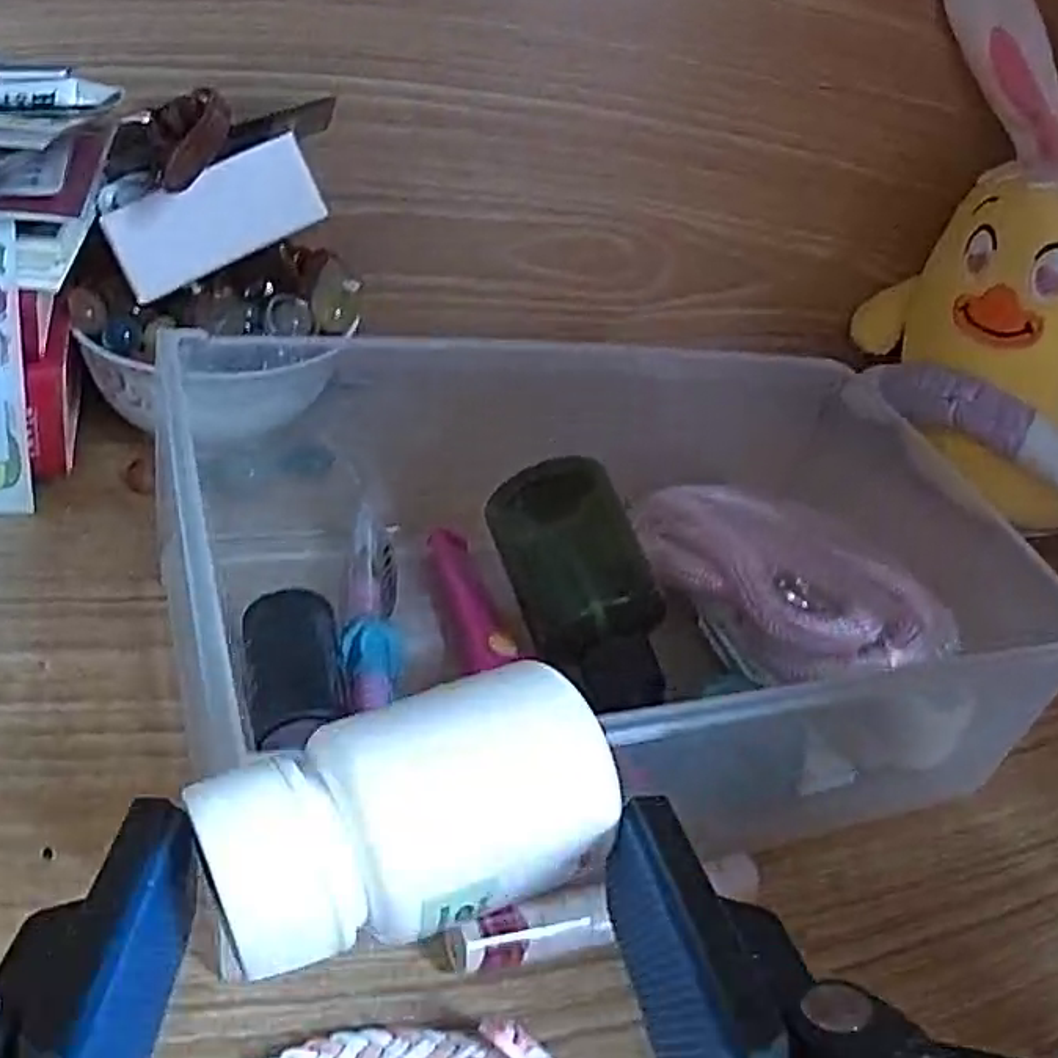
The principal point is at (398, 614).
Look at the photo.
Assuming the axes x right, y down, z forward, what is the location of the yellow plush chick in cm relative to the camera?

27.1, -10.7, 34.1

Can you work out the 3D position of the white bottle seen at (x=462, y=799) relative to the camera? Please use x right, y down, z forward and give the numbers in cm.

0.6, 2.4, 10.4

